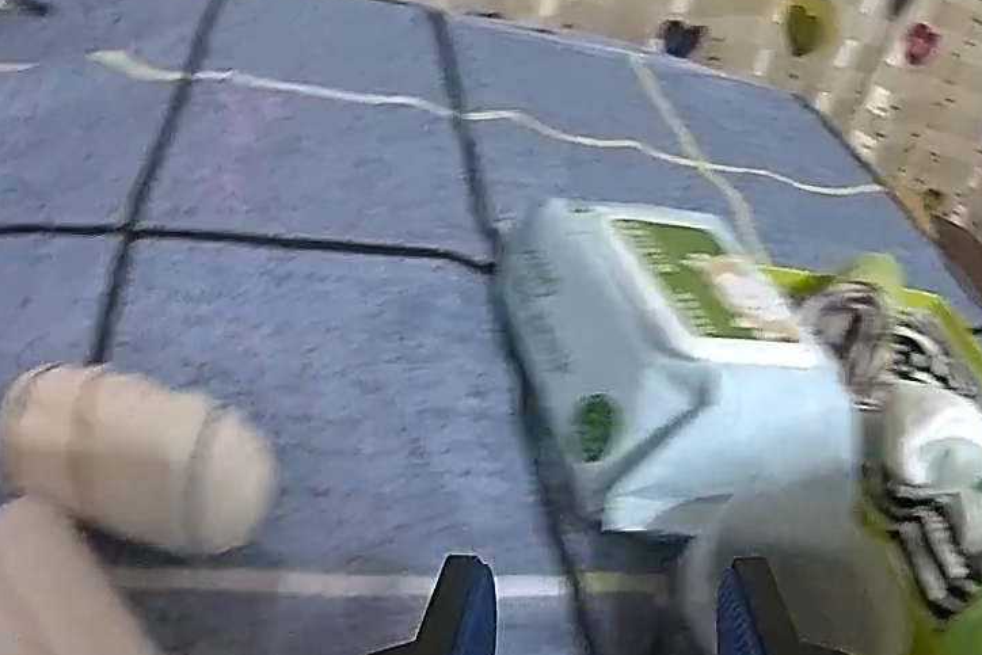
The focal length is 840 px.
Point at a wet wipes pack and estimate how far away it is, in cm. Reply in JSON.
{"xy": [682, 381], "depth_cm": 27.0}
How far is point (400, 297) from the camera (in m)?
0.338
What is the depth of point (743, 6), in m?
0.726
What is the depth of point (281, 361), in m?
0.294
